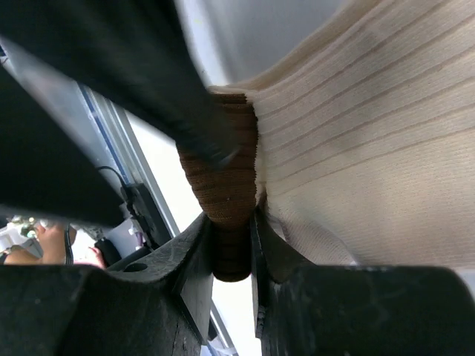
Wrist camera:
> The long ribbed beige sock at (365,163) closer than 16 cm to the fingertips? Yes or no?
Yes.
